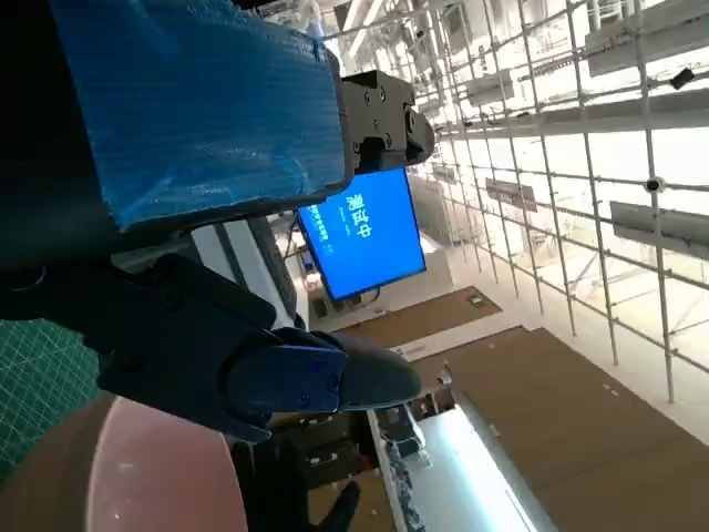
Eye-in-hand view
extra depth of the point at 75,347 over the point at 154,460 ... 0.043 m
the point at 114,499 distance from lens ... 0.258 m
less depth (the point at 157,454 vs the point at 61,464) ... the point at 61,464
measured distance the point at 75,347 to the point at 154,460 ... 0.113 m
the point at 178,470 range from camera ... 0.299 m
